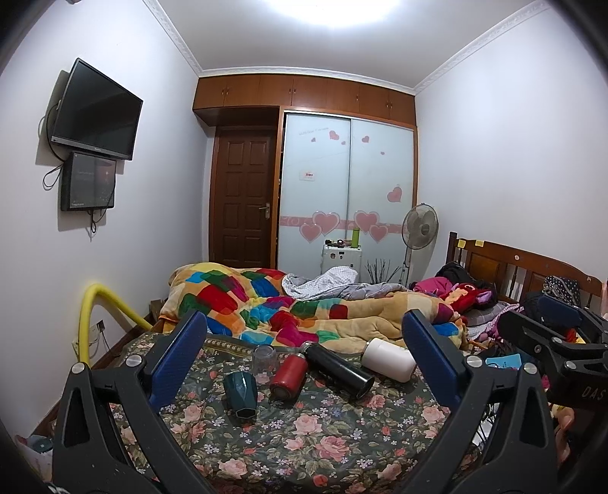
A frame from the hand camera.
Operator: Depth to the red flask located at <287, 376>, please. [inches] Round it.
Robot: approx. 18 inches
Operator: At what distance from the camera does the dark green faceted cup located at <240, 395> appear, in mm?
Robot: approx. 378 millimetres
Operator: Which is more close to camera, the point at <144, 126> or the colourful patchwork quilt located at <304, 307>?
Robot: the colourful patchwork quilt located at <304, 307>
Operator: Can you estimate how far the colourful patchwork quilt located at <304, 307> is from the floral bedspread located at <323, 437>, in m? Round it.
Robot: approx. 0.73 metres
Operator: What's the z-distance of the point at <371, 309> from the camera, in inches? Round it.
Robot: approx. 38 inches
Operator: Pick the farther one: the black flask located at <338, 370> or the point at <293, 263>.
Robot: the point at <293, 263>
